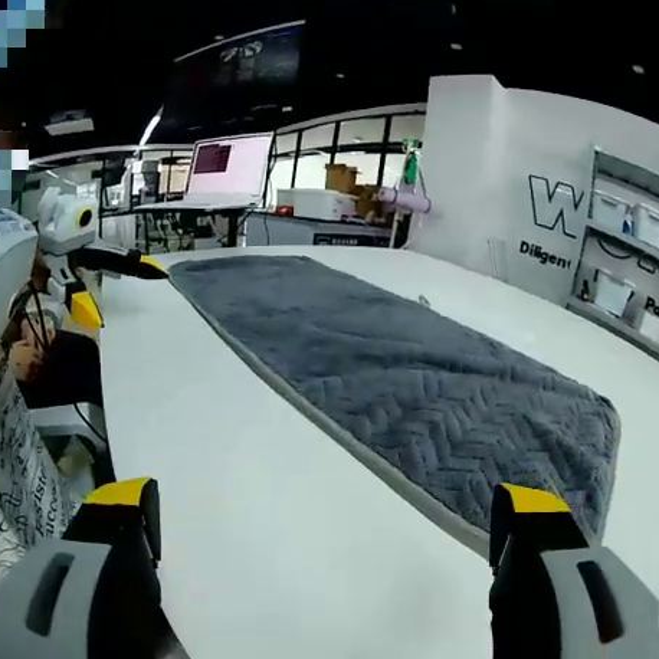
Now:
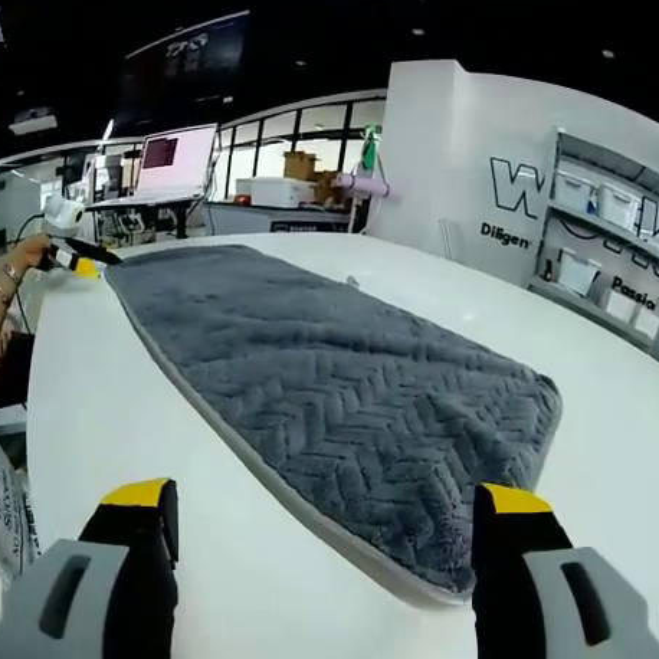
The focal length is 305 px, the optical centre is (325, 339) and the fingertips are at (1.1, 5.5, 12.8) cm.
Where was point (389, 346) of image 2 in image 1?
[479, 367]
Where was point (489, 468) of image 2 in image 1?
[579, 477]
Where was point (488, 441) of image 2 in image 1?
[576, 454]
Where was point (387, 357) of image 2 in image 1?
[480, 377]
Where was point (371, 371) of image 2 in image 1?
[471, 391]
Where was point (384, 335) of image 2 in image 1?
[474, 358]
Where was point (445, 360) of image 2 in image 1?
[526, 381]
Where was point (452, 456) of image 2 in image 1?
[550, 468]
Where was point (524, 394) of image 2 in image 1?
[590, 413]
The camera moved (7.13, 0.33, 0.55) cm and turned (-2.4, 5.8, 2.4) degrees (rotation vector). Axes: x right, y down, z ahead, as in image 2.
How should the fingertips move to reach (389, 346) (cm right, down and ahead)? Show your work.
Same point in image 1: (479, 367)
Lens distortion: too large to triangulate
Depth by eye ≈ 30.7 cm
Right of the camera = (x − centre x) × depth ÷ focal length = (389 − 325) × 30.7 ÷ 305 = 6.4 cm
Down from the camera = (y − centre y) × depth ÷ focal length = (346 − 339) × 30.7 ÷ 305 = 0.7 cm
Offset = (right, down, depth) − fingertips = (6.4, 0.7, 30.7) − (1.1, 5.5, 12.8) = (5.3, -4.8, 17.9) cm
Between the fingers? no
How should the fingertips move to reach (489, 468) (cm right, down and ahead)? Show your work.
Same point in image 1: (579, 477)
Lens distortion: too large to triangulate
Depth by eye ≈ 17.3 cm
Right of the camera ≈ 11.2 cm
Down from the camera ≈ 8.8 cm
Offset = (right, down, depth) − fingertips = (11.2, 8.8, 17.3) − (1.1, 5.5, 12.8) = (10.1, 3.3, 4.5) cm
Between the fingers? no
